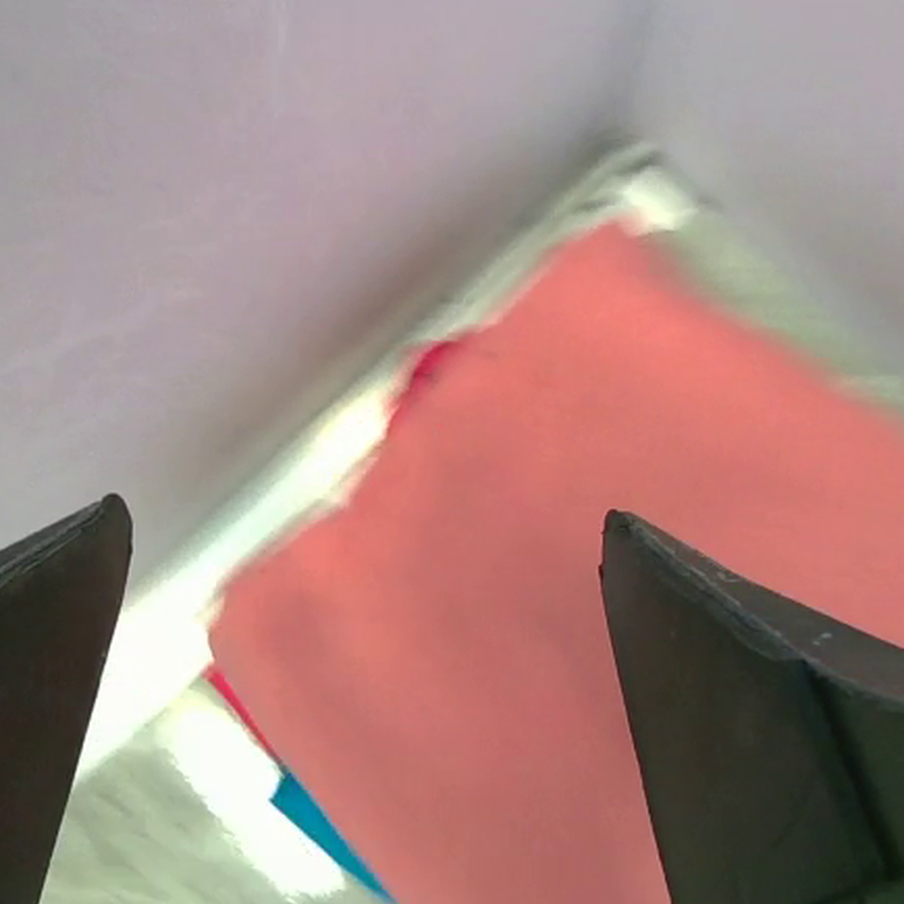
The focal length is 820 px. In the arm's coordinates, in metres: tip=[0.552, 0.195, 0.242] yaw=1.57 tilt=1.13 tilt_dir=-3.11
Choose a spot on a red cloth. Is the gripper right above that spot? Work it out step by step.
Red cloth: at (414, 651)
Where the gripper would land: (413, 581)
Gap right in the picture ≈ 0.001 m
Gap up in the picture ≈ -0.024 m
Picture right, in the arm's axes = (cos(yaw), sin(yaw)) = (cos(1.57), sin(1.57)) = (0.001, 1.000)
Picture up, in the arm's axes = (-sin(yaw), cos(yaw)) = (-1.000, 0.001)
Move = gap right × picture right + gap up × picture up = 0.001 × (0.001, 1.000) + (-0.024) × (-1.000, 0.001) = (0.024, 0.001) m
Target = tip + move = (0.552, 0.195) + (0.024, 0.001) = (0.576, 0.196) m
Length of the move = √(0.024² + 0.001²) = 0.024 m
Lined up (within 0.02 m)? 0.024 ≥ 0.02, so no
